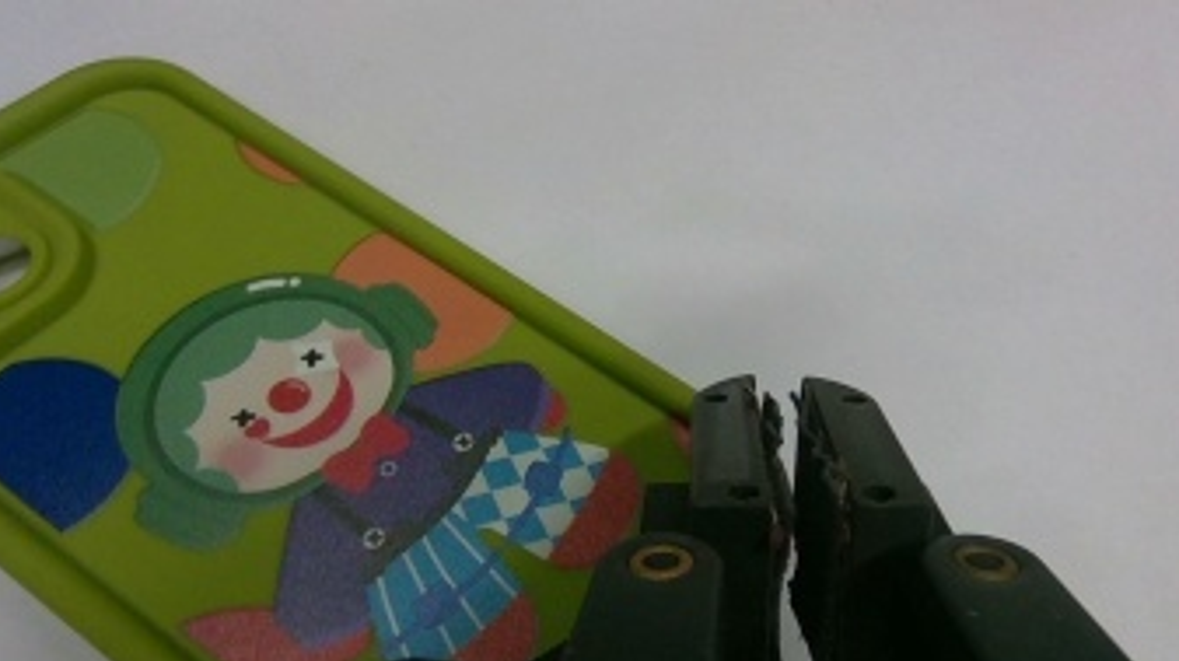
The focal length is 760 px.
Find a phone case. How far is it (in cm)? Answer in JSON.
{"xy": [316, 449], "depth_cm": 11.1}
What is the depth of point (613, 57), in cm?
17.3
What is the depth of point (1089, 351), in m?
0.15
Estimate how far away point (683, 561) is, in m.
0.07
